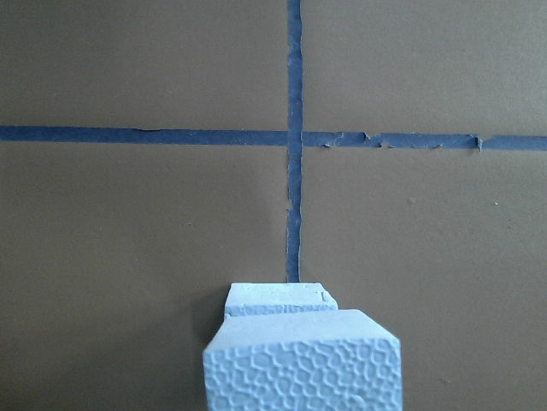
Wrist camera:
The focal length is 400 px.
Could you tell me how far apart the spot located at (304, 364) and the spot at pixel (61, 253) really are?
Answer:
7.7 inches
Let me know the depth of the spot at pixel (460, 211).
Answer:
10.7 inches
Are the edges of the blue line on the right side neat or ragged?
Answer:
Ragged
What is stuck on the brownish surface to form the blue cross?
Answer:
Tape
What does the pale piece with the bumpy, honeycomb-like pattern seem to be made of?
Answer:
It seems to be made of a foam-like material.
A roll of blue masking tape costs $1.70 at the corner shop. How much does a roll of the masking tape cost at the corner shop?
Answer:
A roll costs $1.70.
Depth ordering question: the spot at pixel (16, 314) in front of the spot located at (304, 364) relative to the camera?
Answer:
Nope
